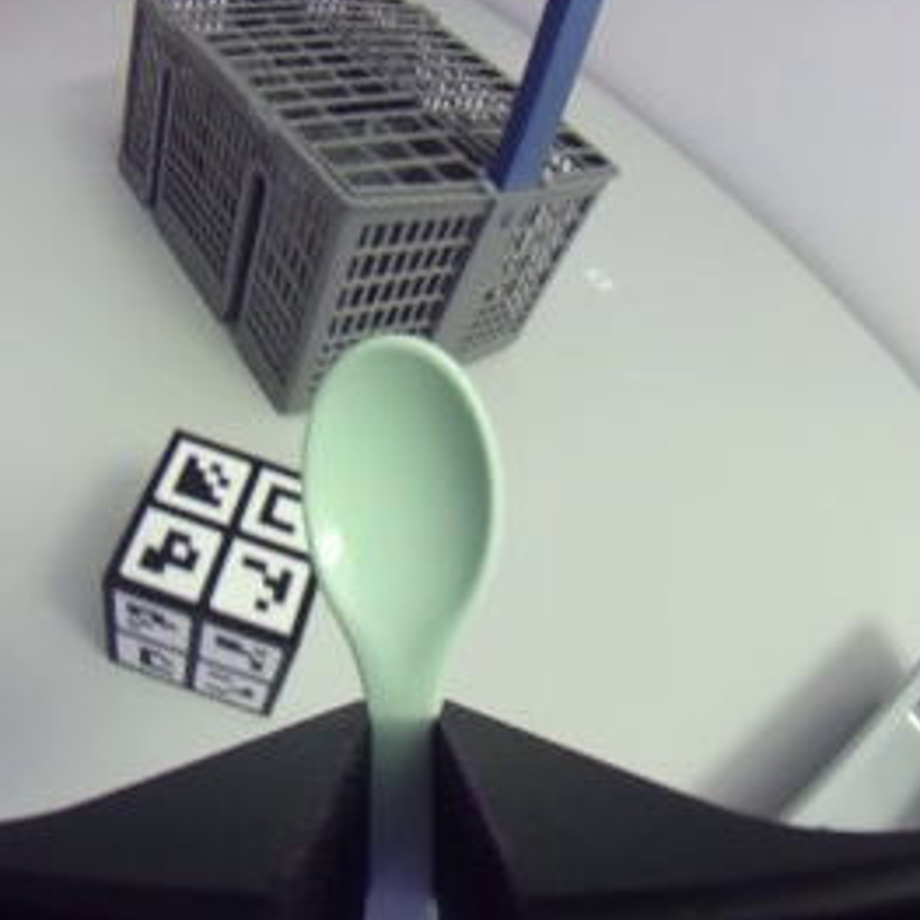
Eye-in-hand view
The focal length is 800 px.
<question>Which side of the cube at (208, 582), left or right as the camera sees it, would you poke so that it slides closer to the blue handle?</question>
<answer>left</answer>
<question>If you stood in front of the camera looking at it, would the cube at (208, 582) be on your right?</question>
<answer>yes</answer>
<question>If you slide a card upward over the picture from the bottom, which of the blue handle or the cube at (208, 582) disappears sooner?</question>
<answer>the cube</answer>
